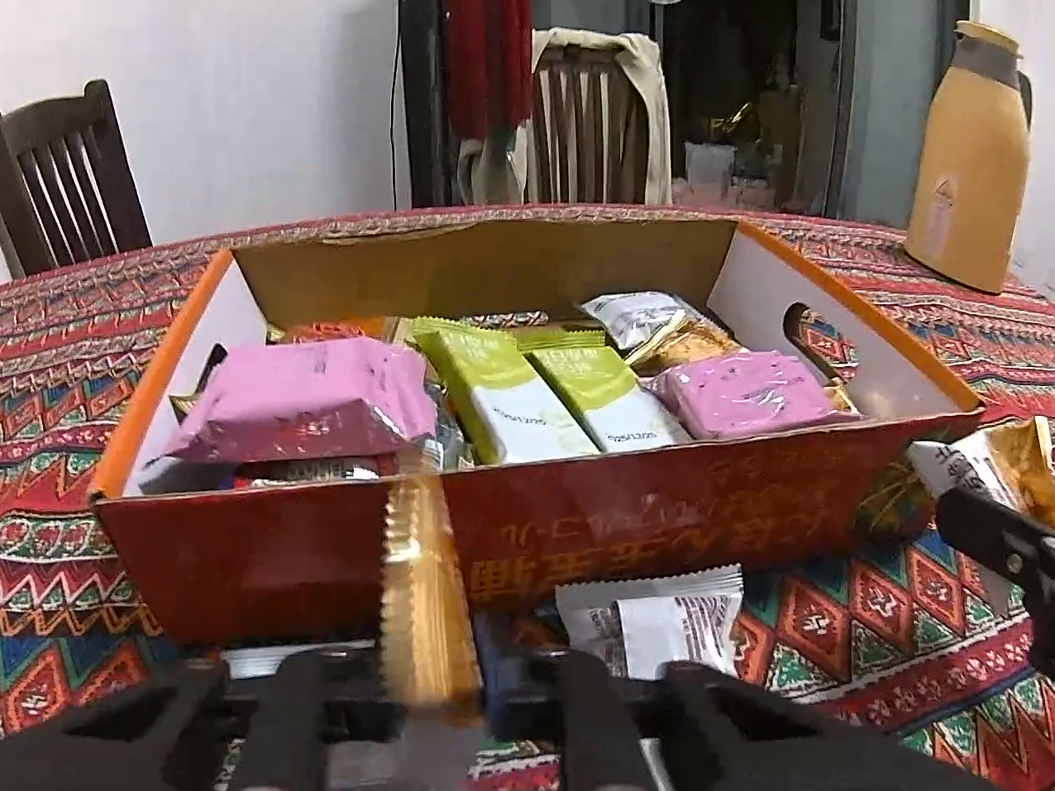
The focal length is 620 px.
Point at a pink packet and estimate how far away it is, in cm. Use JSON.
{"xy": [354, 395], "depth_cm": 18.5}
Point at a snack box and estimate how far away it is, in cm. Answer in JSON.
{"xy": [271, 563], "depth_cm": 17.7}
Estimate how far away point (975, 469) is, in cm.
13.7
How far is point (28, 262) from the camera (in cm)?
69.9
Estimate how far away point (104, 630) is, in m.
0.207
